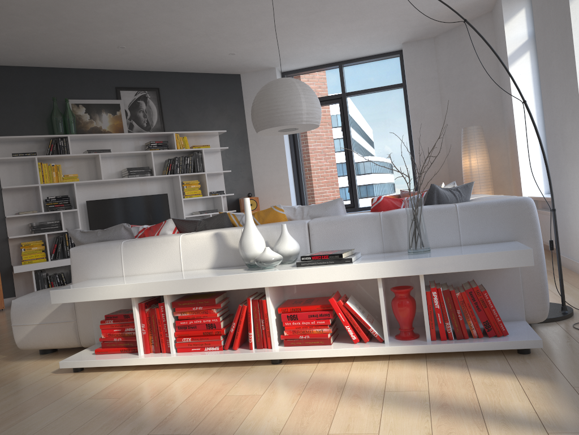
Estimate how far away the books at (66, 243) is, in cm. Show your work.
Edges: (64, 233), (68, 257)
Real size ~ 32.1 cm
Size in pixels = sqrt((68 - 64)**2 + (257 - 233)**2) = 24 px
Focal length ~ 500 px
Distance = focal length * real size / size in pixels = 500 * 32.1 / 24 = 668.8 cm
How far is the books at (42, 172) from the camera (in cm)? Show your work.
Edges: (41, 162), (43, 183)
Real size ~ 26.7 cm
Size in pixels = sqrt((43 - 41)**2 + (183 - 162)**2) = 21 px
Distance = focal length * real size / size in pixels = 500 * 26.7 / 21 = 635.7 cm
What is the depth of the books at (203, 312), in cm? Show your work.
Edges: (173, 315), (226, 308)
Real size ~ 30.5 cm
Size in pixels = sqrt((226 - 173)**2 + (315 - 308)**2) = 53 px
Distance = focal length * real size / size in pixels = 500 * 30.5 / 53 = 287.7 cm
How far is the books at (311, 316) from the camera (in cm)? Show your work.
Edges: (281, 318), (335, 314)
Real size ~ 30.0 cm
Size in pixels = sqrt((335 - 281)**2 + (318 - 314)**2) = 54 px
Distance = focal length * real size / size in pixels = 500 * 30.0 / 54 = 277.8 cm
